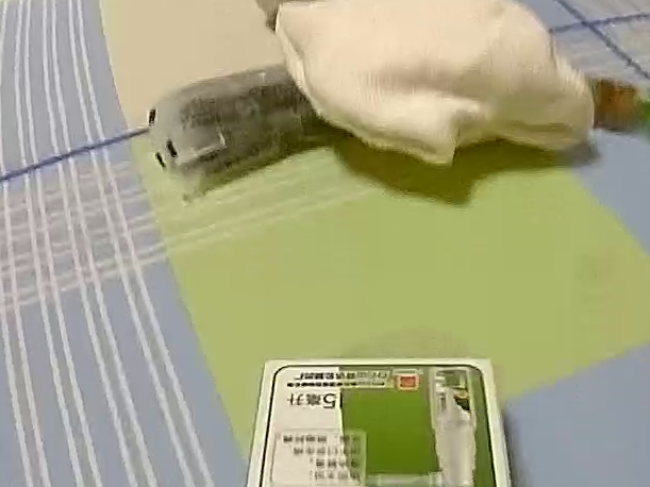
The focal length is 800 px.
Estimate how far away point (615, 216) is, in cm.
27.3
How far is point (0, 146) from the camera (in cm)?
30.3
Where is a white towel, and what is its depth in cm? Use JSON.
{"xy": [422, 70], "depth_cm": 25.2}
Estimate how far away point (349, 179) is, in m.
0.286
